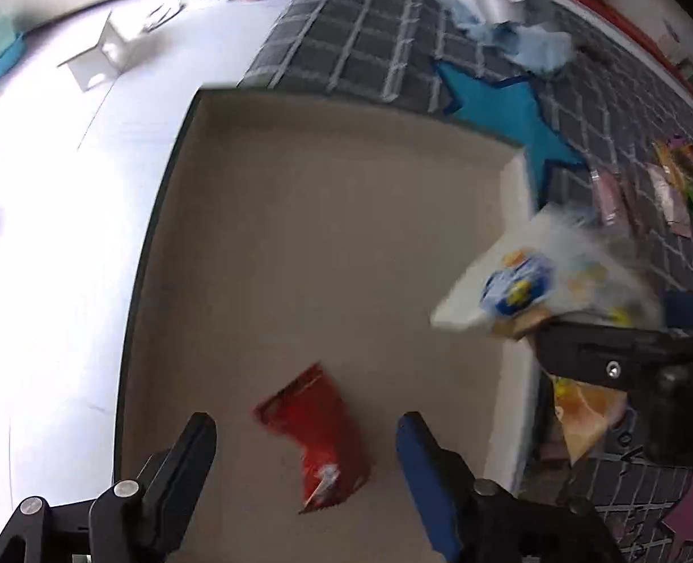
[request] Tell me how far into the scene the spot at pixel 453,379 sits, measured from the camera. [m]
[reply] Approximately 0.199 meters
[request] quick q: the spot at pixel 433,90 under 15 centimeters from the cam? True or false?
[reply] False
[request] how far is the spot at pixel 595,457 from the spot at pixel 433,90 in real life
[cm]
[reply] Approximately 32.5 centimeters
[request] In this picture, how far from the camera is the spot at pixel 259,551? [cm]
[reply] Approximately 15.8 centimeters
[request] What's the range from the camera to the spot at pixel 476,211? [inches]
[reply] Approximately 9.1 inches
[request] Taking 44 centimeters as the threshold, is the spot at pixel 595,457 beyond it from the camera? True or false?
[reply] False
